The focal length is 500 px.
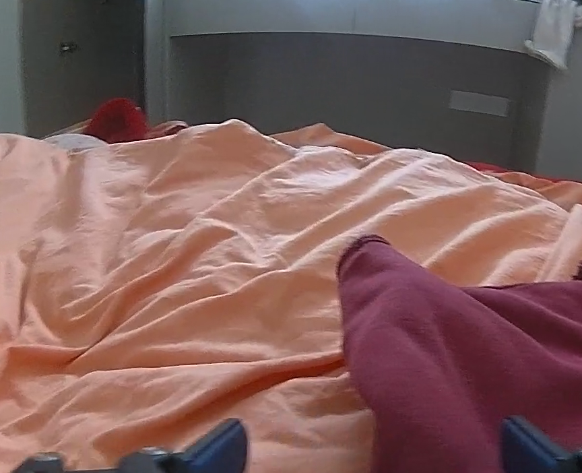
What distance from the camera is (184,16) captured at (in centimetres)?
173.0

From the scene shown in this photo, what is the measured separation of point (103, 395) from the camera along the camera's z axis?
28.4 cm

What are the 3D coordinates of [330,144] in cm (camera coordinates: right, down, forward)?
(8.6, -21.2, 114.8)

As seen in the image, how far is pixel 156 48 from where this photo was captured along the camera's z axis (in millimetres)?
1681

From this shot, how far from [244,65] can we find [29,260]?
1.946m

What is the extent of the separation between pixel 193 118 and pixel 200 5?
1.670 feet

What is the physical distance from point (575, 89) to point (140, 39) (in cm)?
146.2

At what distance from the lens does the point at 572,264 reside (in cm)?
35.3

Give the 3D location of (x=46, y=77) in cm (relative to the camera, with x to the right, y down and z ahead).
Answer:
(-102.6, -67.6, 184.2)

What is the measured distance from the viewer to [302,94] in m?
2.246

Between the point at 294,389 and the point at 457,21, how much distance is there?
1.565 meters

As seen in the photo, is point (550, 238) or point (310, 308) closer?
point (310, 308)

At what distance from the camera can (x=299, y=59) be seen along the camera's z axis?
86.07 inches

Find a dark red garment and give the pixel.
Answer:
(571,354)

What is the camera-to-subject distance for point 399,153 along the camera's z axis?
684 mm

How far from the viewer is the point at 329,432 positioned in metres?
0.234

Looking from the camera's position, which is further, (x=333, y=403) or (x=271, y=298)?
(x=271, y=298)

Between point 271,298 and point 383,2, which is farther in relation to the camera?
point 383,2

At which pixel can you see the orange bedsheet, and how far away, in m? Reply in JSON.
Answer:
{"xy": [100, 279], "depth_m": 0.446}
